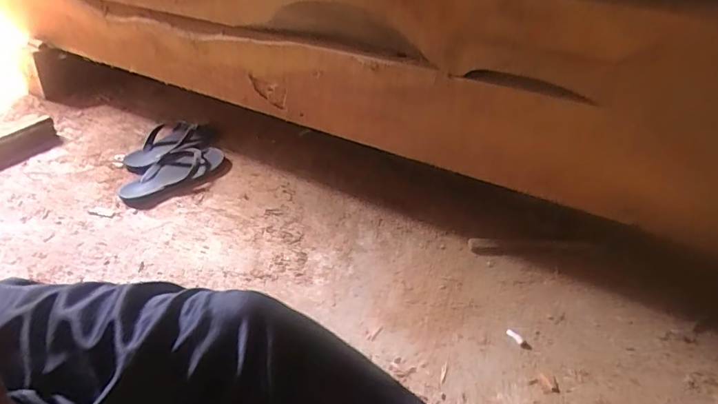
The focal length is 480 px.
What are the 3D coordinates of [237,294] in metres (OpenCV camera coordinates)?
(-0.097, 0.074, 0.379)

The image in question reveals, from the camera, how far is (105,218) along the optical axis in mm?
940

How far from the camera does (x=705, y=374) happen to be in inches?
26.39

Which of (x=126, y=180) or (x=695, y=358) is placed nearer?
(x=695, y=358)

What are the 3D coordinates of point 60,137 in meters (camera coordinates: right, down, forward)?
(-0.777, -0.168, 1.236)

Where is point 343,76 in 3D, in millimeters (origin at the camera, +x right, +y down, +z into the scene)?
(-27, -219, 827)

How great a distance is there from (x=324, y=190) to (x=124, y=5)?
2.234ft

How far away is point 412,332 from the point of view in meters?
0.710

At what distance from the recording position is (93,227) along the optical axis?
0.921 metres

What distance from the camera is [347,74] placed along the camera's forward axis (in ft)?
2.698

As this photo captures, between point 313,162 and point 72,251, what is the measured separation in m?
0.549

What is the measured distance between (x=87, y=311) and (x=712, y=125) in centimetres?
75.8

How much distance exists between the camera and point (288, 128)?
1166 mm

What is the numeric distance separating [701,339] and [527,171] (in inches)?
14.27

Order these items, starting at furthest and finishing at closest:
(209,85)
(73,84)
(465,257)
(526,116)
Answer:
(73,84)
(209,85)
(465,257)
(526,116)

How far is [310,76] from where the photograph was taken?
0.908 metres

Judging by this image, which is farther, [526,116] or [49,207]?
[49,207]

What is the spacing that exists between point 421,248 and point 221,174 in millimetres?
515

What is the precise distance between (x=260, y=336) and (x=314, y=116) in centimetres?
65.6

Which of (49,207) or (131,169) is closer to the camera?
(49,207)

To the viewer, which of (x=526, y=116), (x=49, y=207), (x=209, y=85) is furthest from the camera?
(x=209, y=85)

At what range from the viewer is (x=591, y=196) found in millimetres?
798

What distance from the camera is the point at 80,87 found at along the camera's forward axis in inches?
57.80
